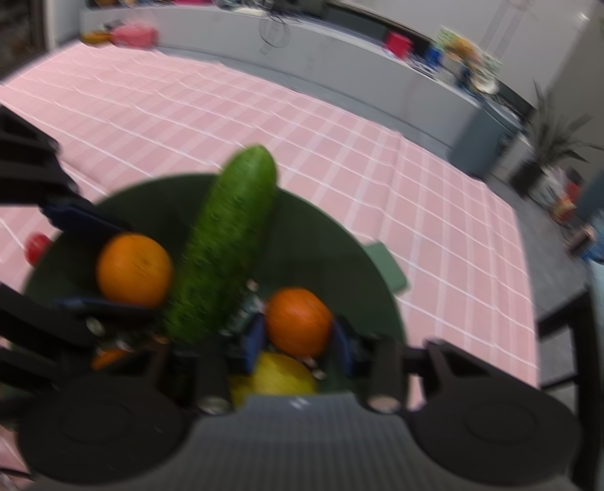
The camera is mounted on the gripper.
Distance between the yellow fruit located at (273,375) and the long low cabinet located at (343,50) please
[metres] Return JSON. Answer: {"estimate_m": 1.547}
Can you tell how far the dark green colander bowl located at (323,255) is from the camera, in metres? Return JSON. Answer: {"estimate_m": 0.167}
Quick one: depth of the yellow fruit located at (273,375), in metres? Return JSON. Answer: {"estimate_m": 0.125}
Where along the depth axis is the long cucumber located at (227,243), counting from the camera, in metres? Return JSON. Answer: {"estimate_m": 0.134}
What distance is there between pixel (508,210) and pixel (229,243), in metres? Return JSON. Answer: {"estimate_m": 0.470}
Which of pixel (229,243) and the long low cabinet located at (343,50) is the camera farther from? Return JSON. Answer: {"estimate": "long low cabinet located at (343,50)"}
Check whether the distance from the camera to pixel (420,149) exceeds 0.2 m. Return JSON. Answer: {"estimate": true}
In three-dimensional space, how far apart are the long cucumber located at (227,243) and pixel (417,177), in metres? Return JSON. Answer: {"estimate_m": 0.309}
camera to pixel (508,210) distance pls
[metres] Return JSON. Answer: {"estimate_m": 0.399}
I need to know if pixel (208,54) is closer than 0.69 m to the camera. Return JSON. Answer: {"estimate": false}
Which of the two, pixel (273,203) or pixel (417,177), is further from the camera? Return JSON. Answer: {"estimate": "pixel (417,177)"}
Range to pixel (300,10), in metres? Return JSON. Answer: {"estimate_m": 1.290}
